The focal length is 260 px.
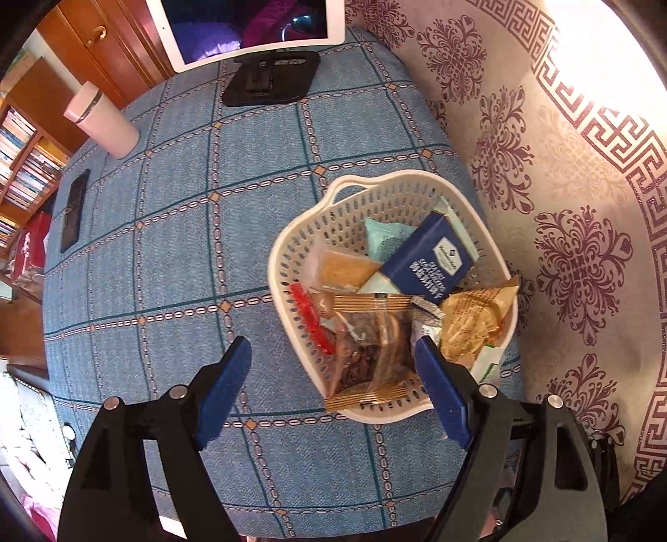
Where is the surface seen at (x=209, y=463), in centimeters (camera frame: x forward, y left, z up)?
(21.3, 14.2, -22.2)

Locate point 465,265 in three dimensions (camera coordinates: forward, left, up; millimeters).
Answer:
(176, -102, 6)

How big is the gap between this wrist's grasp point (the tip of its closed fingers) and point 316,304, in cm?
5.2

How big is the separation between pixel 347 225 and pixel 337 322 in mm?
99

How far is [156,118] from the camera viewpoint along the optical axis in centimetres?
31.3

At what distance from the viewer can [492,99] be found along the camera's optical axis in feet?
0.571

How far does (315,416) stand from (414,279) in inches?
6.36

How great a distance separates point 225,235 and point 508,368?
0.331 meters

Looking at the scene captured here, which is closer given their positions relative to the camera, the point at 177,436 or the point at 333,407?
the point at 177,436

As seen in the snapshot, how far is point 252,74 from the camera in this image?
275 mm

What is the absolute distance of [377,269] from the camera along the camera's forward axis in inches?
6.76

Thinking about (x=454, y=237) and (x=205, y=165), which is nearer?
(x=454, y=237)

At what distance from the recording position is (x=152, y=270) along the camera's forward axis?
26.0 cm

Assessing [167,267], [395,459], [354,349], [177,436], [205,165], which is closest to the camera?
[177,436]

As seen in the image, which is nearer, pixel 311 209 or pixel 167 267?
pixel 311 209

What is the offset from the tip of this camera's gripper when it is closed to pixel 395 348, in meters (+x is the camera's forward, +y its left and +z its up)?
(0.026, -0.042, -0.013)

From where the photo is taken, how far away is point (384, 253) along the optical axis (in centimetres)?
19.7

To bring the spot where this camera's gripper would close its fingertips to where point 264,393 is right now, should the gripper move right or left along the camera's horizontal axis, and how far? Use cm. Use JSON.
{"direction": "left", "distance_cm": 6.5}

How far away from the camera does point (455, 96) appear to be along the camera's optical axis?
25.6 centimetres

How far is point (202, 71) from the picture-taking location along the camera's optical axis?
0.329 m

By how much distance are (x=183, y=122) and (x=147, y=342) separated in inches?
12.93

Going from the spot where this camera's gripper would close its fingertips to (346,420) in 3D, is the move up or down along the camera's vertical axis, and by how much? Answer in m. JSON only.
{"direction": "down", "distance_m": 0.107}

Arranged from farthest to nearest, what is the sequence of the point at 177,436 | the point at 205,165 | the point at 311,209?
the point at 205,165 → the point at 311,209 → the point at 177,436

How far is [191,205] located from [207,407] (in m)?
0.273

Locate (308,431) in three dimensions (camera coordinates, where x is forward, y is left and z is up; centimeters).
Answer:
(21.9, 2.2, -15.6)

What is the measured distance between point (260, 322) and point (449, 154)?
28.6 cm

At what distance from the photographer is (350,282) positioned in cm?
17.6
